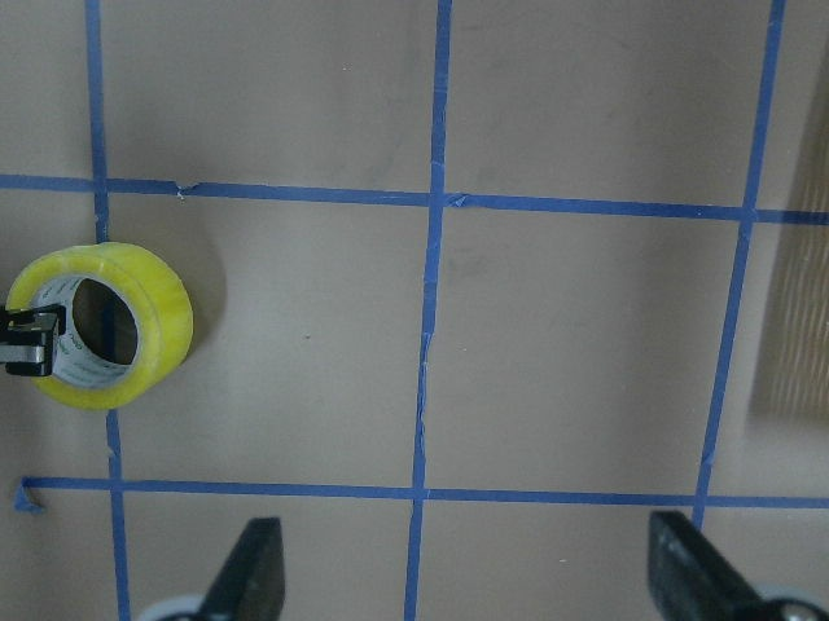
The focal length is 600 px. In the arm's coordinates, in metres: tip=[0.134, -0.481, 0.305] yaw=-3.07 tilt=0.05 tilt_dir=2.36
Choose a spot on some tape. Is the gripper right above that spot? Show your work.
Tape: pixel (91, 382)
Spot straight below the gripper: (421, 327)
Error right in the image ≈ -0.237 m
Error up in the image ≈ -0.027 m
Image right, in the arm's axes = (cos(yaw), sin(yaw)) = (cos(-3.07), sin(-3.07)) = (-0.997, -0.072)
Image up, in the arm's axes = (-sin(yaw), cos(yaw)) = (0.072, -0.997)
Move = error right * image right + error up * image up = -0.237 * (-0.997, -0.072) + (-0.027) * (0.072, -0.997) = (0.234, 0.044) m
Target = tip + move = (0.134, -0.481) + (0.234, 0.044) = (0.368, -0.437) m
Distance to move = sqrt(0.234^2 + 0.044^2) = 0.238 m
Lined up (within 0.02 m)? 0.238 >= 0.02, so no
